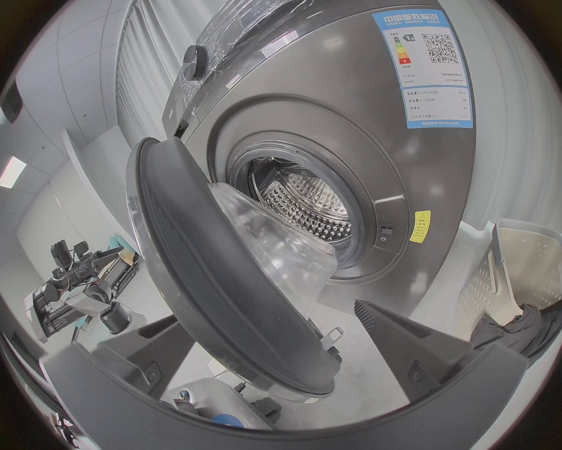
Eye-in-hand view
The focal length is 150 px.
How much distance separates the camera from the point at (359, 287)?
32.9 cm
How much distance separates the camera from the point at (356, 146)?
14.5 cm
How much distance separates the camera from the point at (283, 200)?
63.1 cm
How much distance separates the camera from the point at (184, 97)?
20.4 cm
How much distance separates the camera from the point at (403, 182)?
13.7 cm
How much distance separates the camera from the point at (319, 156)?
18.5 cm
